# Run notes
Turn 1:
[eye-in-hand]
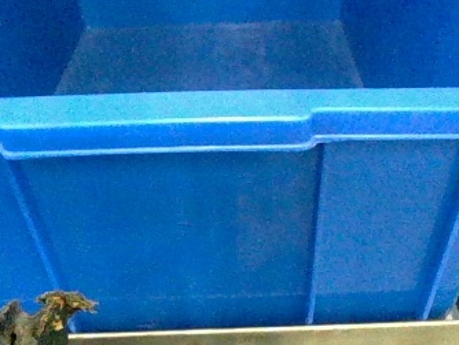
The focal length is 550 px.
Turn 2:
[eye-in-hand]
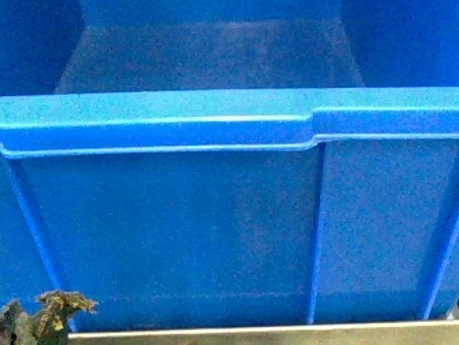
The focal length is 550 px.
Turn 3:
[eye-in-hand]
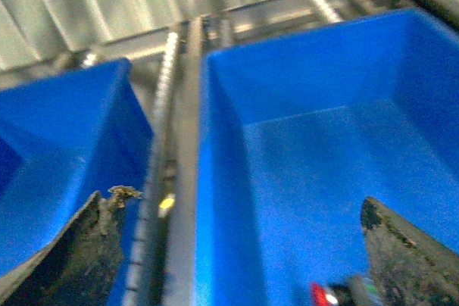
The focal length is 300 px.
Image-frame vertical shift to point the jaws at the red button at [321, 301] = down
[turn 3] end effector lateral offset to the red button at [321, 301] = right by 98 millimetres
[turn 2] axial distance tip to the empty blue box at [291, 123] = 117 millimetres
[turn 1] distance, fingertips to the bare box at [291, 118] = 116 millimetres
